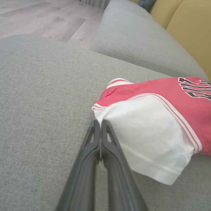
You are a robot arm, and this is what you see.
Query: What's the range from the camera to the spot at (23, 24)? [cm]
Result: 136.5
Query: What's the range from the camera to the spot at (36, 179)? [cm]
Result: 13.7
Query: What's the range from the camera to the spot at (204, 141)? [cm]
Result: 17.8
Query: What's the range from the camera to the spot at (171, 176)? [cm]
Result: 13.6
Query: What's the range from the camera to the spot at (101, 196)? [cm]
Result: 14.3
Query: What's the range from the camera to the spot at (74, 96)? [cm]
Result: 23.0
